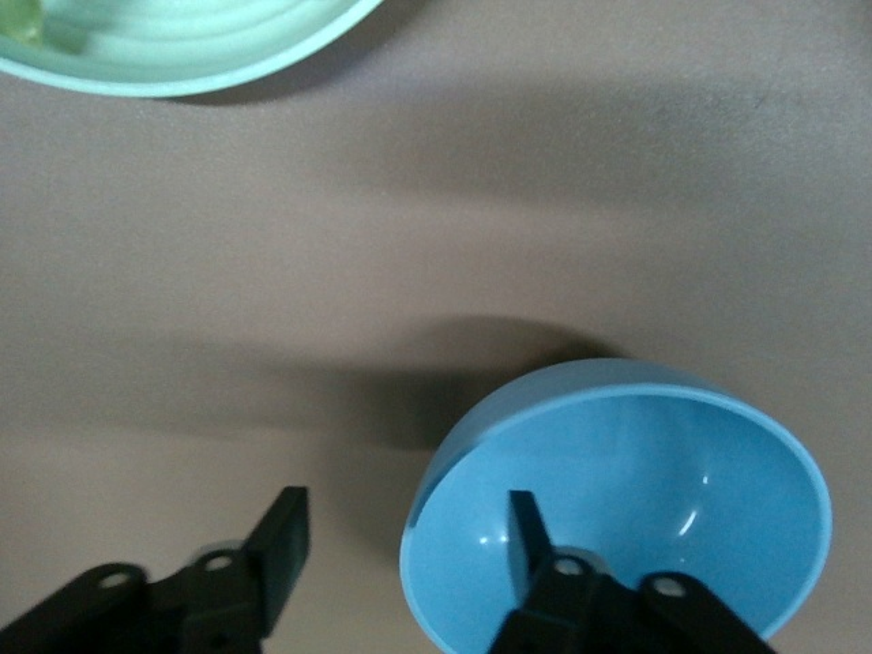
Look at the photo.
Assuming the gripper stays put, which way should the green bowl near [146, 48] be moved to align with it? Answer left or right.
right
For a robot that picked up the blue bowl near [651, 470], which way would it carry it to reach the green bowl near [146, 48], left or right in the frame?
left
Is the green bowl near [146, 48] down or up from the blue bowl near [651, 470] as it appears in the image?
up
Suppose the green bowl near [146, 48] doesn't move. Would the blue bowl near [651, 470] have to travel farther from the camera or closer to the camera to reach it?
closer
